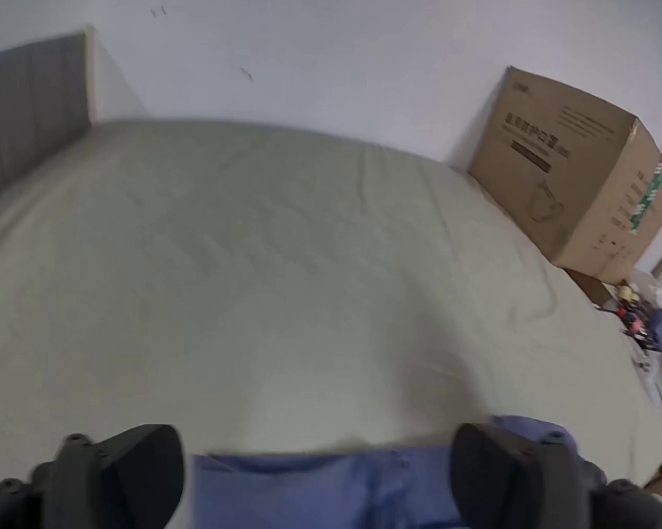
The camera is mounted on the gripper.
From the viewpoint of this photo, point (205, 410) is 23.5 cm away.
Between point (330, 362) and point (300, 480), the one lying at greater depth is point (330, 362).
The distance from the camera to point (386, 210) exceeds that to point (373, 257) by 14.4 cm.
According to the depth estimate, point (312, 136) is 93.4 cm from the camera.
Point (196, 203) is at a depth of 48.5 cm.
